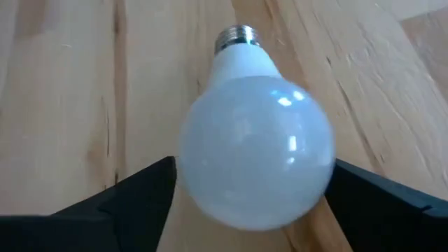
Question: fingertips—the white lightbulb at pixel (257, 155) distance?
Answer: It measures 41 millimetres.

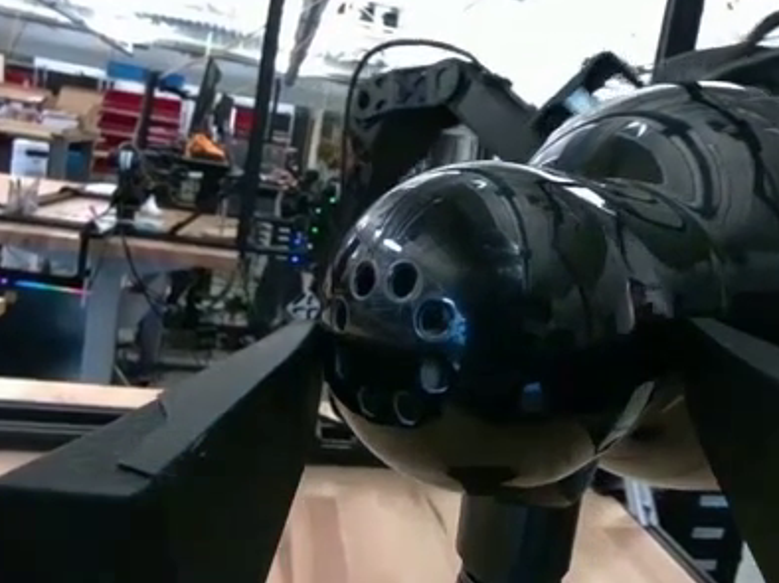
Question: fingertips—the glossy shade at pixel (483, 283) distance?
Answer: It measures 22 millimetres.

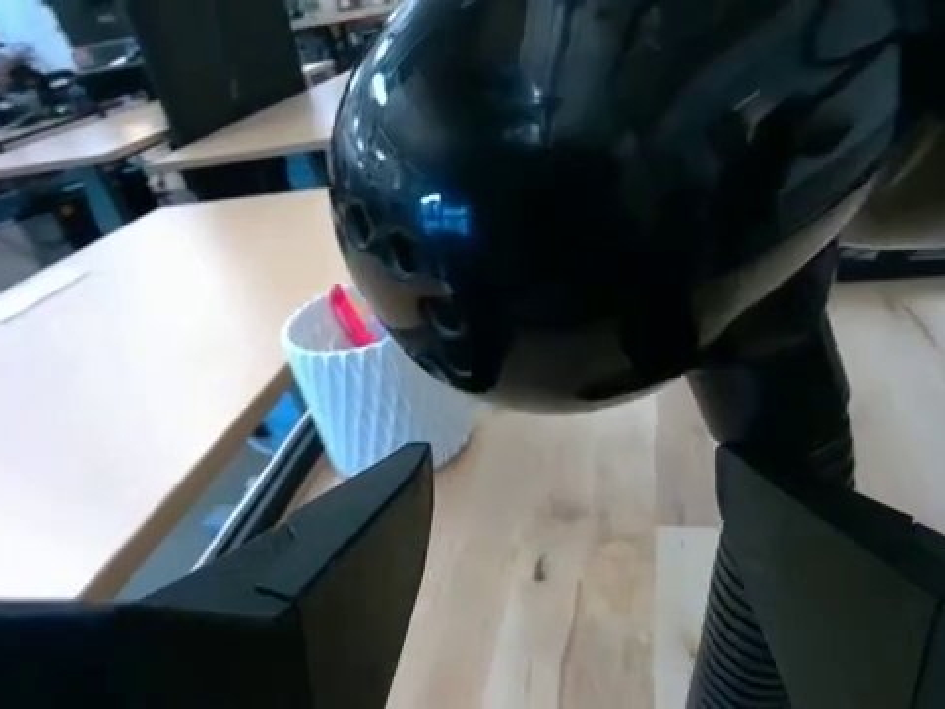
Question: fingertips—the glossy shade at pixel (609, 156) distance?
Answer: It measures 57 millimetres.

